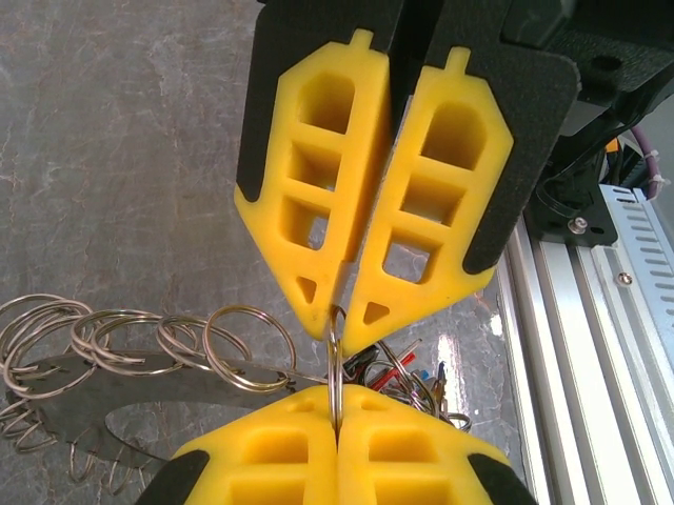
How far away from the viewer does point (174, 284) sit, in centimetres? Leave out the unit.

26.4

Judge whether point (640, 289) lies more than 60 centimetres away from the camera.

no

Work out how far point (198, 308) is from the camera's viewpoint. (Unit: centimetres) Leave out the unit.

25.8

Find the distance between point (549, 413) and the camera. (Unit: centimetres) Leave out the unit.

24.9

